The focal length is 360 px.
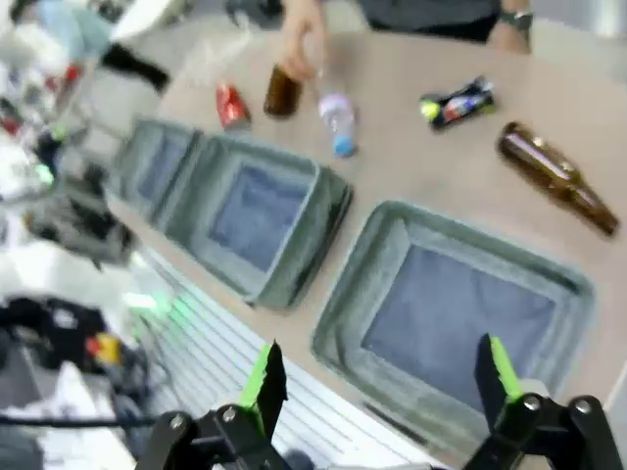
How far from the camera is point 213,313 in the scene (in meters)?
0.79

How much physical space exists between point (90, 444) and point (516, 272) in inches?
43.16

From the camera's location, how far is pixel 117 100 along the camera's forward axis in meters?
2.73

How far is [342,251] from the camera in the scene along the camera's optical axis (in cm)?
51.3

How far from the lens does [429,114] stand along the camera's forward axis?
1.481 feet

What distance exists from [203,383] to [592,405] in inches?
31.51

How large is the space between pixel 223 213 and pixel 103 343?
0.64m

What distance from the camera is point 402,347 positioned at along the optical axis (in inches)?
16.89

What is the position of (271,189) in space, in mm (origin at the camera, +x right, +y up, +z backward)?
(-62, 95, -594)

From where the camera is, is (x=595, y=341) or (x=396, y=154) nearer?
(x=595, y=341)

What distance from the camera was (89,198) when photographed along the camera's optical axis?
2108mm

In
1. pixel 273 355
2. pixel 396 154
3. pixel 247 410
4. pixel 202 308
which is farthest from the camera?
pixel 202 308

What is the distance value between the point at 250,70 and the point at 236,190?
1.049ft

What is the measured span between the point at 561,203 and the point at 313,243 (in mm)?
339

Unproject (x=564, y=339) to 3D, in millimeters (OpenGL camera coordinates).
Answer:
(289, -105, -321)

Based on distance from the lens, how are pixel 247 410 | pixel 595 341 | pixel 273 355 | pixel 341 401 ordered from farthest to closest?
pixel 341 401
pixel 595 341
pixel 273 355
pixel 247 410

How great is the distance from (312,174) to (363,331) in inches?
9.53

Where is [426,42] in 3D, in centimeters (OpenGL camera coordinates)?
(20.3, 35.0, -52.4)

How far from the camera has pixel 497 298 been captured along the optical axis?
384 mm

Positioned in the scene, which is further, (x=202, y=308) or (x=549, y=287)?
(x=202, y=308)

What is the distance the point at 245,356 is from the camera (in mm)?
715

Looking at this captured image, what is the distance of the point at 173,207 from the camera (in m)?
0.62

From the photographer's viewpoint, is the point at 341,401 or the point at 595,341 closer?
the point at 595,341
